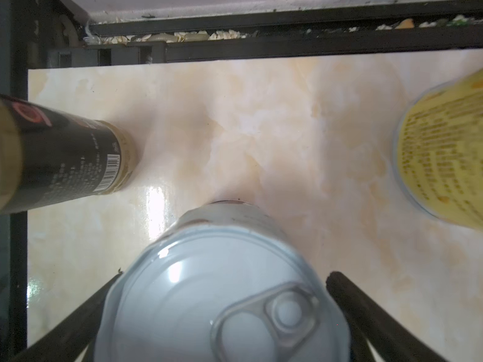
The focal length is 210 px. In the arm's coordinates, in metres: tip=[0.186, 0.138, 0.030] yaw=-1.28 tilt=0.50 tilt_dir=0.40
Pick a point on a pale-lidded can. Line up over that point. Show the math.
Pale-lidded can: at (199, 296)
Where the gripper would land: (224, 287)
Gap right in the image ≈ -0.005 m
Gap up in the image ≈ 0.013 m (as if seen from straight overhead; perspective puts the point's pixel below the landing spot)
Image right, in the arm's axes = (cos(yaw), sin(yaw)) = (cos(-1.28), sin(-1.28)) = (0.287, -0.958)
Image up, in the arm's axes = (-sin(yaw), cos(yaw)) = (0.958, 0.287)
Move = gap right · image right + gap up · image up = -0.005 · (0.287, -0.958) + 0.013 · (0.958, 0.287) = (0.011, 0.009) m
New position = tip + move = (0.186, 0.138) + (0.011, 0.009) = (0.197, 0.147) m
Distance to move = √(0.011² + 0.009²) = 0.014 m
Already lined up (within 0.02 m)? 0.014 < 0.02, so yes
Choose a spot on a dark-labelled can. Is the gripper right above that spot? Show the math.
Dark-labelled can: at (71, 158)
Where the gripper would land: (224, 287)
Gap right in the image ≈ -0.056 m
Gap up in the image ≈ 0.053 m
Image right, in the arm's axes = (cos(yaw), sin(yaw)) = (cos(-1.28), sin(-1.28)) = (0.287, -0.958)
Image up, in the arm's axes = (-sin(yaw), cos(yaw)) = (0.958, 0.287)
Move = gap right · image right + gap up · image up = -0.056 · (0.287, -0.958) + 0.053 · (0.958, 0.287) = (0.035, 0.069) m
New position = tip + move = (0.186, 0.138) + (0.035, 0.069) = (0.221, 0.207) m
Distance to move = √(0.035² + 0.069²) = 0.077 m
Lined up (within 0.02 m)? 0.077 ≥ 0.02, so no
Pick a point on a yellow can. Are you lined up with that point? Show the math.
Yellow can: at (455, 152)
Where the gripper would land: (224, 287)
Gap right in the image ≈ 0.093 m
Gap up in the image ≈ 0.056 m
Image right, in the arm's axes = (cos(yaw), sin(yaw)) = (cos(-1.28), sin(-1.28)) = (0.287, -0.958)
Image up, in the arm's axes = (-sin(yaw), cos(yaw)) = (0.958, 0.287)
Move = gap right · image right + gap up · image up = 0.093 · (0.287, -0.958) + 0.056 · (0.958, 0.287) = (0.080, -0.073) m
New position = tip + move = (0.186, 0.138) + (0.080, -0.073) = (0.266, 0.065) m
Distance to move = √(0.080² + (-0.073)²) = 0.108 m
Lined up (within 0.02 m)? 0.108 ≥ 0.02, so no
